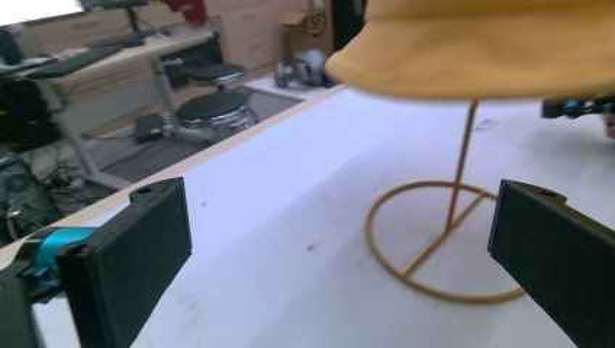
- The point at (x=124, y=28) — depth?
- ~204 centimeters.
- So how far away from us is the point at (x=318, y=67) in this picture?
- ~256 centimeters.
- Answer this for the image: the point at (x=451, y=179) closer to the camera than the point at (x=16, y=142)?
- Yes.
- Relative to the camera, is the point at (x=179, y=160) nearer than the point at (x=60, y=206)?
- No.
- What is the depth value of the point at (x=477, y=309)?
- ~24 centimeters.
